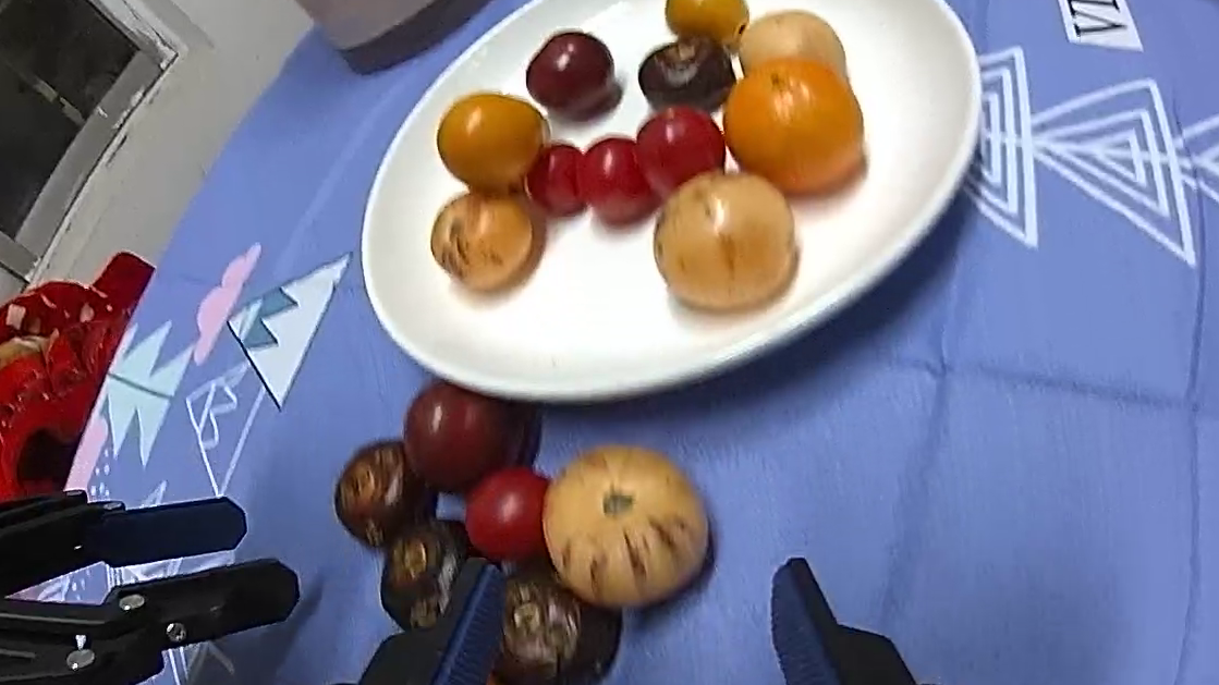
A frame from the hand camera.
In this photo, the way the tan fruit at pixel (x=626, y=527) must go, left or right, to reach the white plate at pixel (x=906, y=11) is right.
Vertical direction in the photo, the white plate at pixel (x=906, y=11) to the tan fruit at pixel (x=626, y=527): down.
